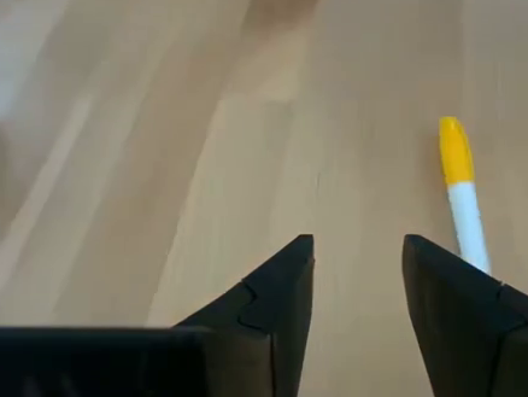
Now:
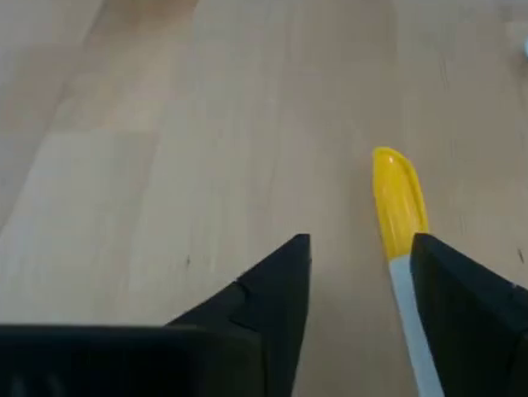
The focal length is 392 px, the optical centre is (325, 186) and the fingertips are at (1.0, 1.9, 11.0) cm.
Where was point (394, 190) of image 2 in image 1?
[455, 147]
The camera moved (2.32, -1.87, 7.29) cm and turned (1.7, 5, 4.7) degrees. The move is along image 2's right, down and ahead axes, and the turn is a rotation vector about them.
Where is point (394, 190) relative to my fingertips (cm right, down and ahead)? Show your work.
In image 1: (455, 147)
Lens distortion: small
Without the rotation = (455, 147) rotated by (-1.7, -5, -4.7) degrees = (415, 151)
Disparity in y = 151 - 190 = -39 px
Pixels from centre = 151 - 186 = -35 px
Depth = (focal length * move down - pixels from centre * move ahead) / disparity = (392 * (-1.87) - (-35) * 7.29) / (-39) = (-733.04 - (-255.15)) / (-39) = -477.89 / (-39) = 12.3 cm
Right of the camera = (x - centre x) * depth / focal length = (394 - 325) * 12.3 / 392 = 2.2 cm
Down from the camera = (y - centre y) * depth / focal length = (190 - 186) * 12.3 / 392 = 0.1 cm
From the fingertips = (right, down, depth) - fingertips = (2.2, 0.1, 12.3) - (1.0, 1.9, 11.0) = (1.2, -1.8, 1.3) cm
Would the fingertips close on that exact spot? no
